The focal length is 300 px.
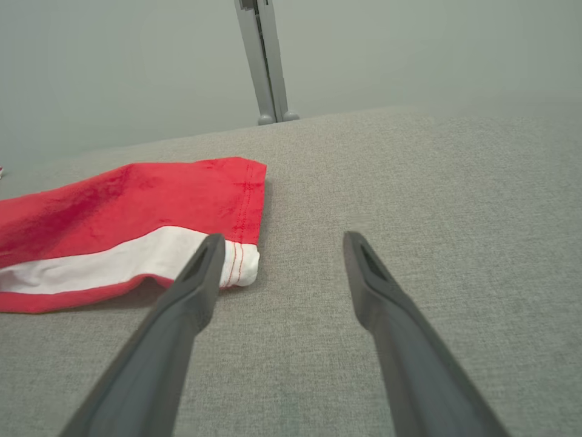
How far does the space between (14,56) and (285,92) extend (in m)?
0.663

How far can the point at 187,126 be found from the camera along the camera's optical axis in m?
0.784

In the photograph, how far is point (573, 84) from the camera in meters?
0.669

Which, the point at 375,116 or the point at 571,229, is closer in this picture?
the point at 571,229

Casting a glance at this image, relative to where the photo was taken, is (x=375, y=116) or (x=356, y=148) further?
(x=375, y=116)

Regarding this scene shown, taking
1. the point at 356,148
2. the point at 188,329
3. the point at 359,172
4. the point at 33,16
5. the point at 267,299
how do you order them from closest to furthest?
the point at 188,329 → the point at 267,299 → the point at 359,172 → the point at 356,148 → the point at 33,16

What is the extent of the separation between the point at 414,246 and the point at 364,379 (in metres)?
0.101

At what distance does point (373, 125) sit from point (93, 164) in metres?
0.385

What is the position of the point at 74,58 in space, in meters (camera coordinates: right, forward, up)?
(-0.514, 0.666, 0.380)

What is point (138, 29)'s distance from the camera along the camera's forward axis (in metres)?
0.628

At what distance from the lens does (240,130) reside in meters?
0.433

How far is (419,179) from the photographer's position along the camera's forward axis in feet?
0.908

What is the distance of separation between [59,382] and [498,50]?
2.879 feet

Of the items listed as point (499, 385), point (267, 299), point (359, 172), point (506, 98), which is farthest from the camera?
point (506, 98)

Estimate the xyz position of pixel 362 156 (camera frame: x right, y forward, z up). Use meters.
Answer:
(0.075, 0.318, 0.064)

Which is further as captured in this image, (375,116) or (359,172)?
(375,116)

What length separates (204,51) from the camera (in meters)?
0.662

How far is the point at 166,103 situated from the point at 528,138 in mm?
735

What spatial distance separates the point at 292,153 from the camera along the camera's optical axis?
13.44 inches

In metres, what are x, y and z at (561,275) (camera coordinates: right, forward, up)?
(0.173, 0.195, -0.036)

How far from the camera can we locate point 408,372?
0.208 ft

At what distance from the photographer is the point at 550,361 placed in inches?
6.45

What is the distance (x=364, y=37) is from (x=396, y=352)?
71.1 centimetres
